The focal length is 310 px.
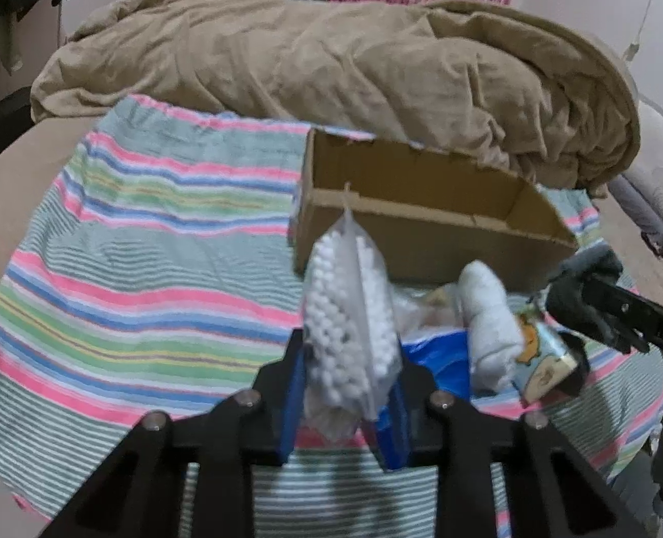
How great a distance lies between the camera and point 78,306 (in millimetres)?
172

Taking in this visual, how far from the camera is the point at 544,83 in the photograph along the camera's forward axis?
14.86 inches

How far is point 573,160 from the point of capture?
1.668 ft

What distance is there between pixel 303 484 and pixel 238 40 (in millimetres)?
537

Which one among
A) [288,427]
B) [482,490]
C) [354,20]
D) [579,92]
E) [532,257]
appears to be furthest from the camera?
[354,20]

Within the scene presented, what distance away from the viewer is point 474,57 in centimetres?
37.3

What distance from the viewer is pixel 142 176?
0.885ft

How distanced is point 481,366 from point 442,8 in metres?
0.671

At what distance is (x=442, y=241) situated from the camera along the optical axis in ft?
0.686

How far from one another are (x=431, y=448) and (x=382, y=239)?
0.157m

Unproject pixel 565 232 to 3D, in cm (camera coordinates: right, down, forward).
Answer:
(23.1, -3.5, 24.4)

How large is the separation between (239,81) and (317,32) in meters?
0.179

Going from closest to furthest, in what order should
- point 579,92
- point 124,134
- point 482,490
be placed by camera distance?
point 482,490
point 124,134
point 579,92

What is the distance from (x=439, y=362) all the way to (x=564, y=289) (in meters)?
0.116

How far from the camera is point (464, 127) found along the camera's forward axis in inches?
15.42

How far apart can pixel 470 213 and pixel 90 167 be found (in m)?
0.422

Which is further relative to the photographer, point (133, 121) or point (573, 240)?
point (133, 121)

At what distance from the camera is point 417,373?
0.295ft

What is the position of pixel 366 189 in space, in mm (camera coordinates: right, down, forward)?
(35, -80, 310)

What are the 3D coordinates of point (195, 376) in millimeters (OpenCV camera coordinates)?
(-78, 61, 159)

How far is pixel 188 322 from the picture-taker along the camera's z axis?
0.177 metres

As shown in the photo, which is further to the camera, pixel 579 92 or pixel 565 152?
pixel 565 152

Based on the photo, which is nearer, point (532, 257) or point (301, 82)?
point (532, 257)
